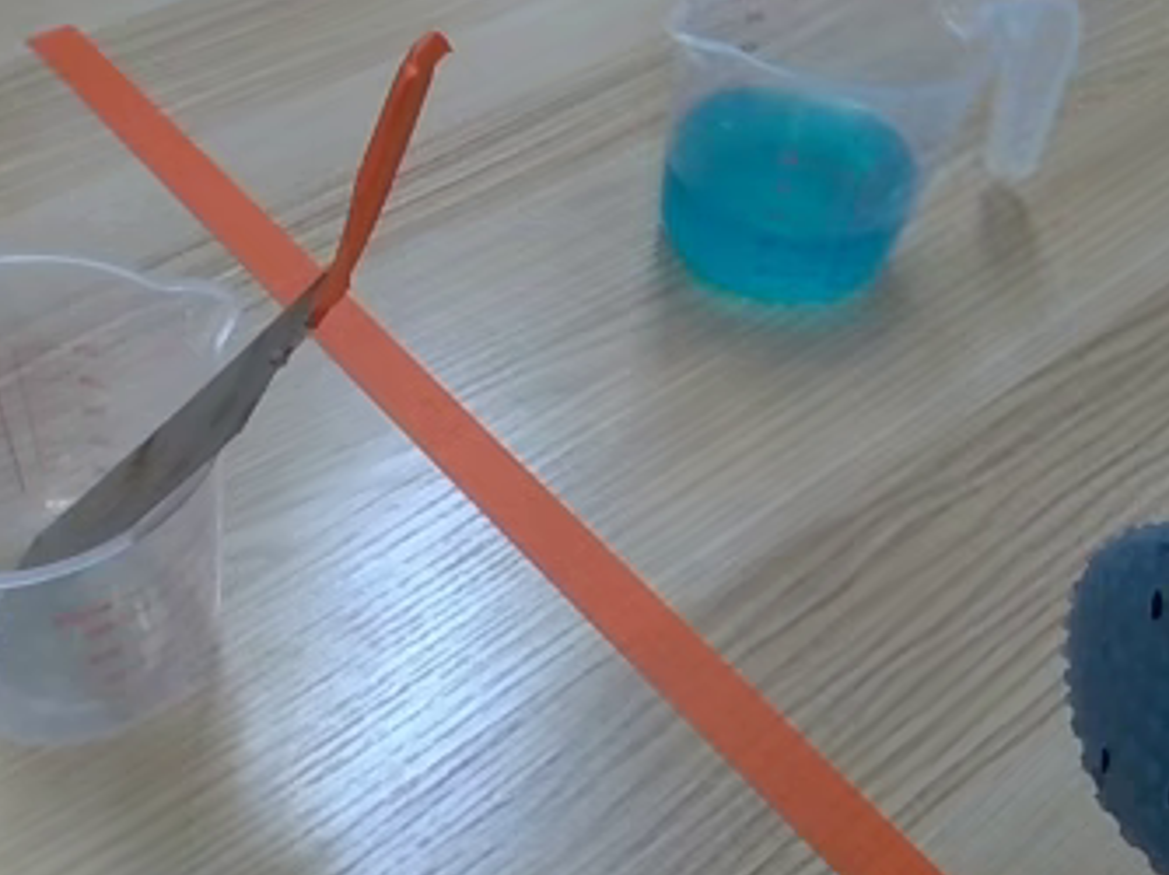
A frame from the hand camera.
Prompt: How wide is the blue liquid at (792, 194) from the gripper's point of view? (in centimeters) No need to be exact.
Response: approximately 7 cm

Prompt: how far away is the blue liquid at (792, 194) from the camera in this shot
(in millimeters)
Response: approximately 400 mm

